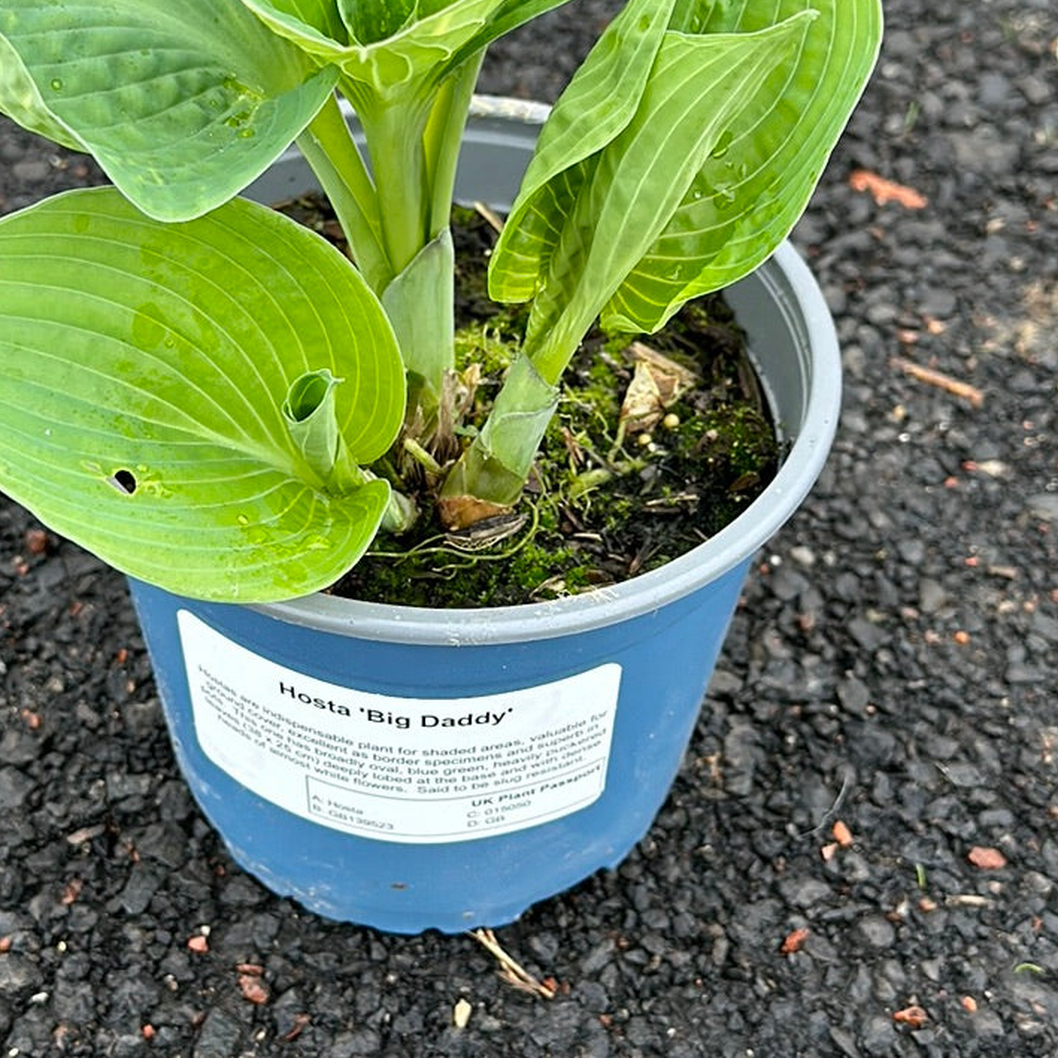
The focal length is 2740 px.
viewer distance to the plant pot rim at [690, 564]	71 cm
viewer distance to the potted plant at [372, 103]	69 cm
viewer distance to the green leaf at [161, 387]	70 cm
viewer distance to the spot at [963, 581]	93 cm
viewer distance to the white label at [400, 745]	74 cm
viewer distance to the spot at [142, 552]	67 cm
